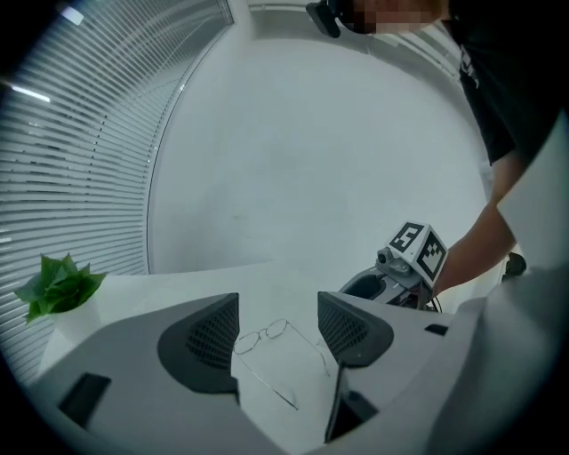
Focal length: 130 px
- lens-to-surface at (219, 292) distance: 36.9 cm
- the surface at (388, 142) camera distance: 64.6 cm
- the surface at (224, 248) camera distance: 76.5 cm
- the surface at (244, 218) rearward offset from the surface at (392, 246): 55.2 cm
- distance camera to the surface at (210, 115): 61.0 cm
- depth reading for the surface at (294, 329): 27.7 cm
